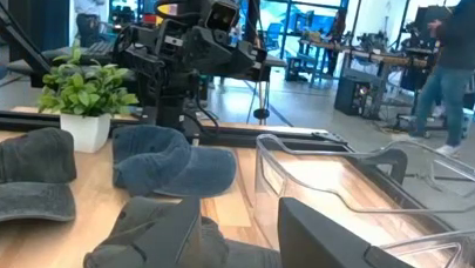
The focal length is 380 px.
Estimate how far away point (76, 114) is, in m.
0.604
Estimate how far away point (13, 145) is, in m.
0.464
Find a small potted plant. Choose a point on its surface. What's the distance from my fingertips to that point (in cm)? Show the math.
Where the fingertips would meet: pixel (245, 212), depth ~ 10.9 cm
Small potted plant: pixel (85, 94), depth ~ 58.5 cm
Ahead = object depth - fingertip depth = 58.5 - 10.9 = 47.6 cm
Right of the fingertips ~ -20.1 cm
Down from the fingertips ~ -10.0 cm
Distance = sqrt(ahead**2 + right**2 + down**2) = sqrt(47.6**2 + (-20.1)**2 + (-10.0)**2) = 52.6 cm
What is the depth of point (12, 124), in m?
0.718
